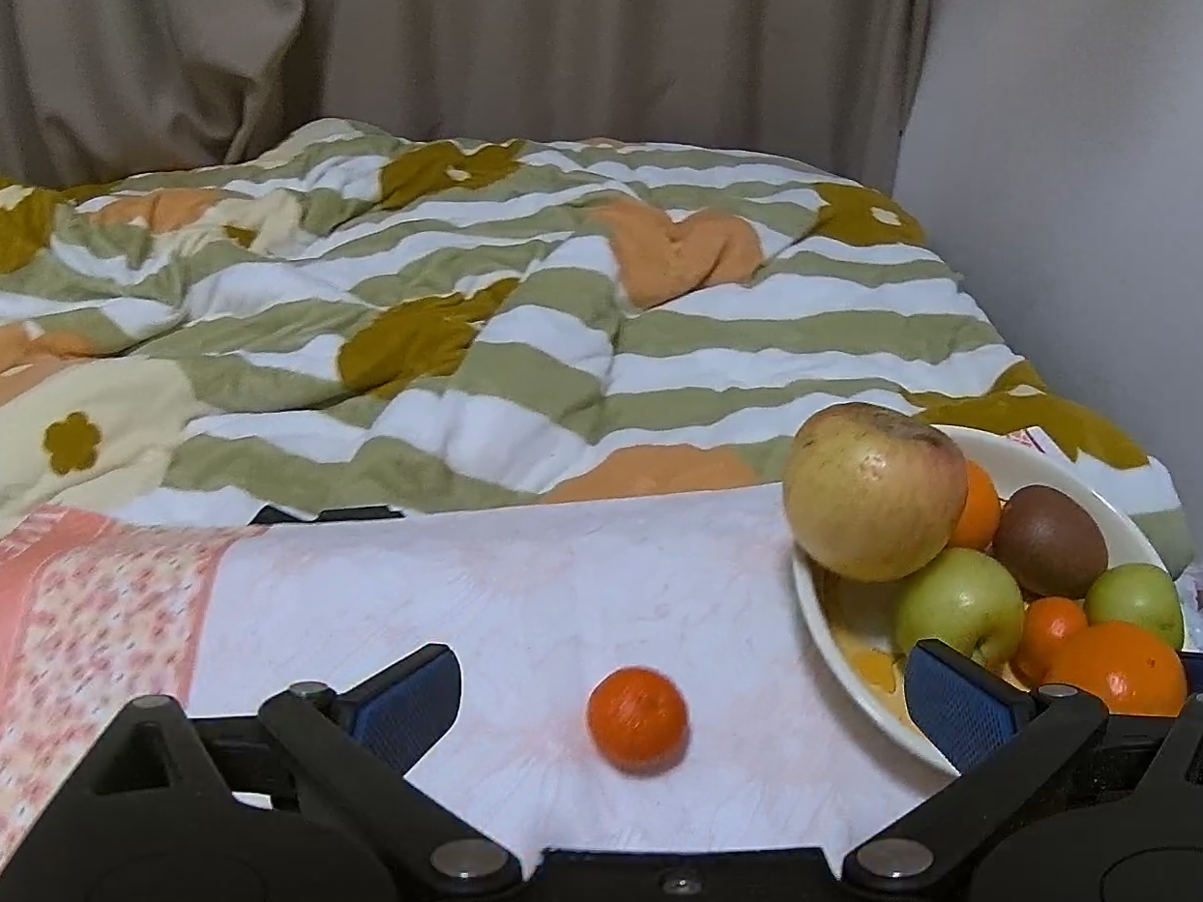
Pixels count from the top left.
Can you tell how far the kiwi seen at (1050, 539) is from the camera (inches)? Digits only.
12.1
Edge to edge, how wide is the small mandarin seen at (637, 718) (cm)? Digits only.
3.7
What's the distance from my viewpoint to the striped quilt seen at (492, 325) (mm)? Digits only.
673
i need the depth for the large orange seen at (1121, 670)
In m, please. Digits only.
0.227
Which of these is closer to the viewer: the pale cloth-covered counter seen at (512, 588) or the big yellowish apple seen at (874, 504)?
big yellowish apple
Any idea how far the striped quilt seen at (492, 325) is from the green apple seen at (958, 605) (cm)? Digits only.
54.4
